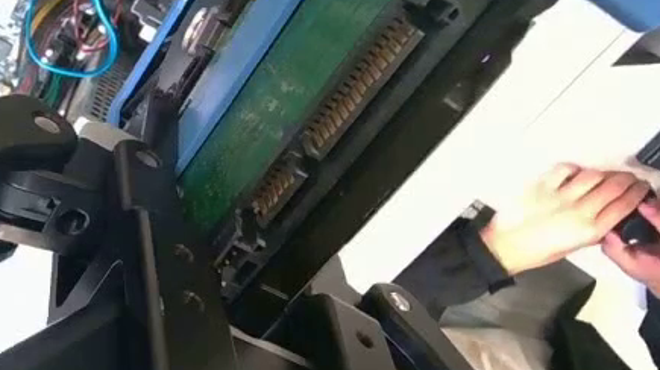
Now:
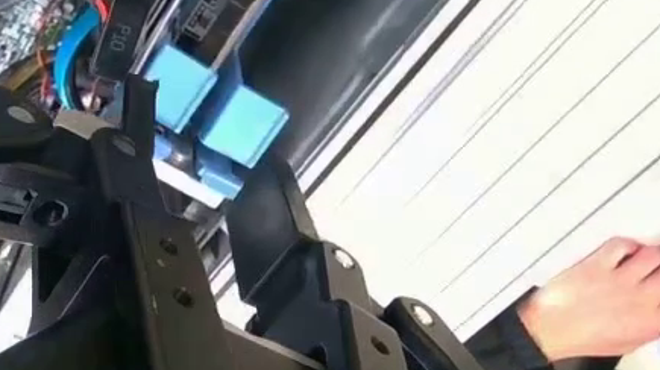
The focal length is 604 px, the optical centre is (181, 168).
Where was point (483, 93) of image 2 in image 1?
hidden
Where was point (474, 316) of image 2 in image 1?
[433, 220]
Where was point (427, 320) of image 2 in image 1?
on the gripper
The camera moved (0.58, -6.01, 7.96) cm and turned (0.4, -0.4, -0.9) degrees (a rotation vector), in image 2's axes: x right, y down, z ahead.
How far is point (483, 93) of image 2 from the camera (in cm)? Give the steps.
Same point in image 1: hidden, so can't triangulate
Depth ≈ 36.5 cm
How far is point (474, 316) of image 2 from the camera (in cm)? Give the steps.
Same point in image 1: (433, 220)
Lens distortion: small
Without the rotation = (433, 220) rotated by (-0.4, 0.4, 0.9) degrees = (437, 228)
Parallax in y = 228 − 316 = -88 px
Pixels from centre = 228 − 168 = 60 px
Depth = (focal length × move down − pixels from centre × move ahead) / parallax = (604 × (-6.01) − 60 × 7.96) / (-88) = (-3630.04 − 477.6) / (-88) = -4107.64 / (-88) = 46.7 cm
